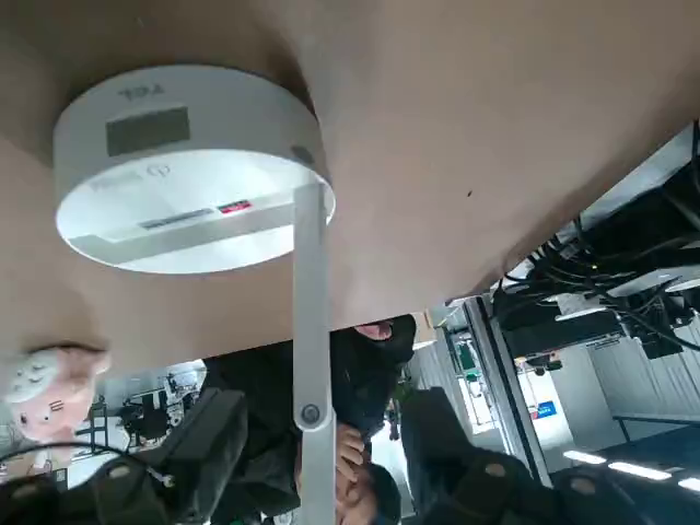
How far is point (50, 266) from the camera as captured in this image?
10.60 inches

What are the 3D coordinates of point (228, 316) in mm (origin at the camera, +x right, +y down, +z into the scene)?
(-144, 57, 485)

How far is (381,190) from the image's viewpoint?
27.8 cm

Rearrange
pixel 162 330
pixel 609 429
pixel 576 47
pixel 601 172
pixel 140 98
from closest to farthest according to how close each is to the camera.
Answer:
pixel 140 98, pixel 576 47, pixel 601 172, pixel 162 330, pixel 609 429

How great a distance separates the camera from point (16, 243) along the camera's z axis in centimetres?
23.5

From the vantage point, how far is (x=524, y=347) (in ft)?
15.03

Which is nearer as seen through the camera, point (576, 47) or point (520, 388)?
point (576, 47)

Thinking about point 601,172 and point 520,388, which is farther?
point 520,388

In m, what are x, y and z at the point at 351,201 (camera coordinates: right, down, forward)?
(-0.001, -0.043, 0.282)

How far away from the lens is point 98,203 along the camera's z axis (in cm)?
15.5

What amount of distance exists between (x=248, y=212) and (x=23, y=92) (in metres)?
0.10

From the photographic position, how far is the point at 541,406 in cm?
539.4

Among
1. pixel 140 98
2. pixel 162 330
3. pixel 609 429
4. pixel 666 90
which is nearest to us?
pixel 140 98

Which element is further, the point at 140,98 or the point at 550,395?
the point at 550,395

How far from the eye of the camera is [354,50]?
0.532 feet

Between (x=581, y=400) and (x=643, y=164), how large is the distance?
19.207 feet

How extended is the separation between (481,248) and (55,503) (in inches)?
16.96

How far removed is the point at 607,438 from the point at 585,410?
36.6cm

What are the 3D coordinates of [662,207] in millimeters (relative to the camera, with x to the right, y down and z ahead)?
(314, -61, 427)

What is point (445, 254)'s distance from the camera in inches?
17.58

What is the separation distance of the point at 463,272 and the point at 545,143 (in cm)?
29.1

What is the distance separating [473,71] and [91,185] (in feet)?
0.53

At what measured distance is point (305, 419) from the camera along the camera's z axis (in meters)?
0.15
